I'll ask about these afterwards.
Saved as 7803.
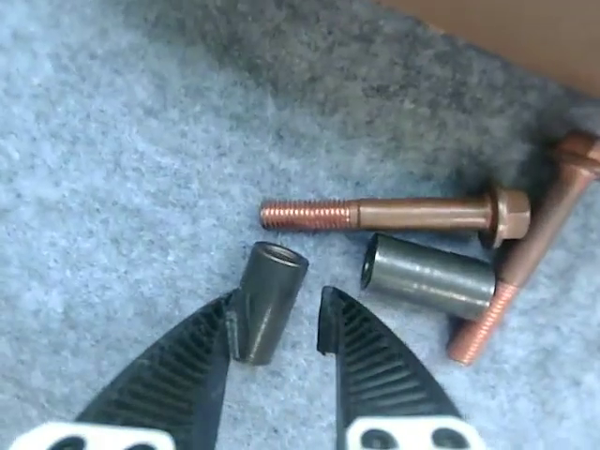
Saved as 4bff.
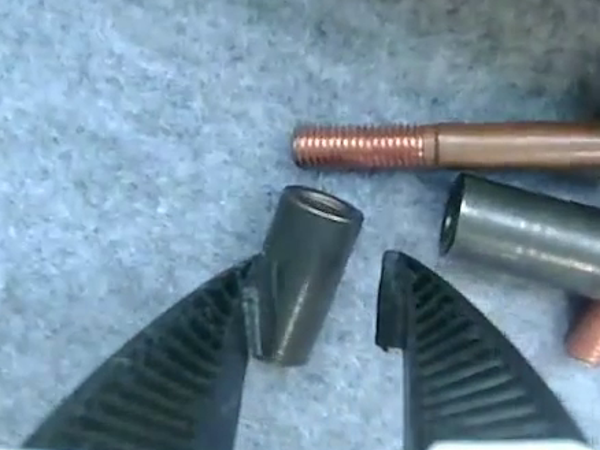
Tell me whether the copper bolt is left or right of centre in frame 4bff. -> right
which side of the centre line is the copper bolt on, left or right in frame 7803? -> right
